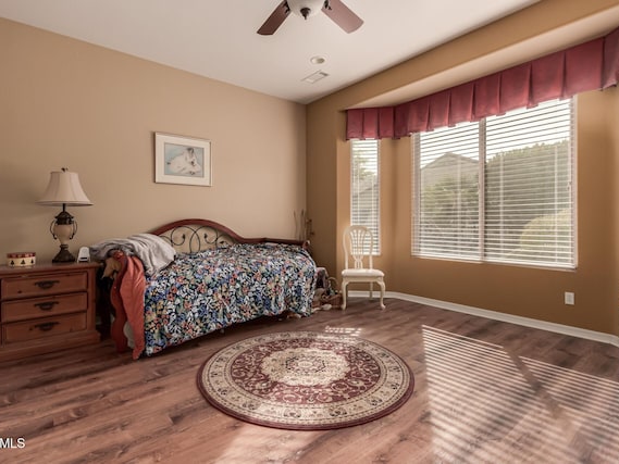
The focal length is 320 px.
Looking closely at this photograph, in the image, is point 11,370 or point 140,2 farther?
point 140,2

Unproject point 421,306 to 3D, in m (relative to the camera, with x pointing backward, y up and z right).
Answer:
(-3.67, -0.85, 1.26)

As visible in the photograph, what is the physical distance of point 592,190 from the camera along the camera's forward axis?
2.75 meters

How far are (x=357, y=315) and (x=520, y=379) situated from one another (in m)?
1.55

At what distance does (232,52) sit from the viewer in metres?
3.05

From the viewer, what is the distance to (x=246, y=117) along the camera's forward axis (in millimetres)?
3918

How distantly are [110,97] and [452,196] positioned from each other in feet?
12.1

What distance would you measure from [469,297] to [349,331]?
1508 mm

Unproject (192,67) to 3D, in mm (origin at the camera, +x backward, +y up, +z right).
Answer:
(-3362, 1766, -1269)

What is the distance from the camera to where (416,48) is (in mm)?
3078

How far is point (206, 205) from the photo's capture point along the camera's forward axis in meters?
3.61

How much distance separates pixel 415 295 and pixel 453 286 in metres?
0.48

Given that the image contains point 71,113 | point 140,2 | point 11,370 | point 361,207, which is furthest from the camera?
point 361,207

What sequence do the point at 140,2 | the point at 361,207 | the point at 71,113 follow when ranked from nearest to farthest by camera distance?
the point at 140,2 < the point at 71,113 < the point at 361,207

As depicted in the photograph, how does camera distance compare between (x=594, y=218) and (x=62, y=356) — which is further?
(x=594, y=218)

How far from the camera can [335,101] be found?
13.4 ft

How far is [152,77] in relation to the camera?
318 centimetres

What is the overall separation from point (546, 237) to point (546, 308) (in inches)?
25.3

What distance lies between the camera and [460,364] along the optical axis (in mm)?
2196

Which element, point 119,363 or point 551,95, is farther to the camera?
point 551,95

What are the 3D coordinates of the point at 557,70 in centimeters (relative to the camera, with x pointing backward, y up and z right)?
(-279, 137, 209)

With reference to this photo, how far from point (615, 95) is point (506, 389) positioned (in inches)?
98.3

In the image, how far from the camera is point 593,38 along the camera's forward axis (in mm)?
2617
